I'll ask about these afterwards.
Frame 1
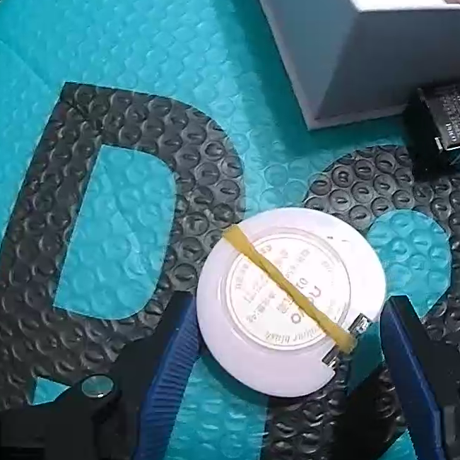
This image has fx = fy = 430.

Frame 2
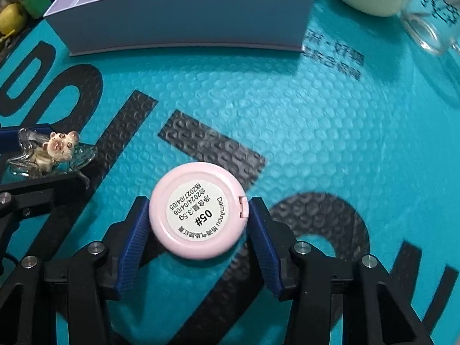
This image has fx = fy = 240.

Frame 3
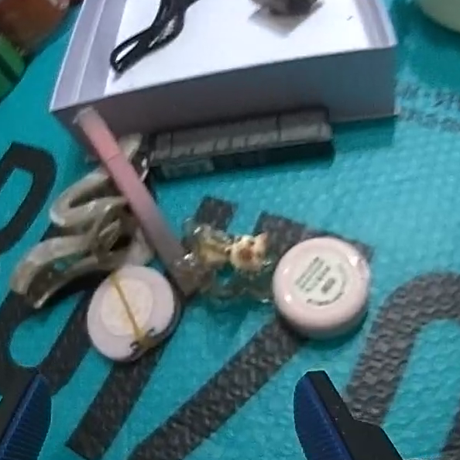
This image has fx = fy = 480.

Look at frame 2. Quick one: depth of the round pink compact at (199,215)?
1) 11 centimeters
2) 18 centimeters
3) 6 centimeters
1
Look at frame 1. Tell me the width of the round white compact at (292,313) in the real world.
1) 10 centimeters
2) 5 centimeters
2
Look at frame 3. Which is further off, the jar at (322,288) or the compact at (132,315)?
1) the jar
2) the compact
2
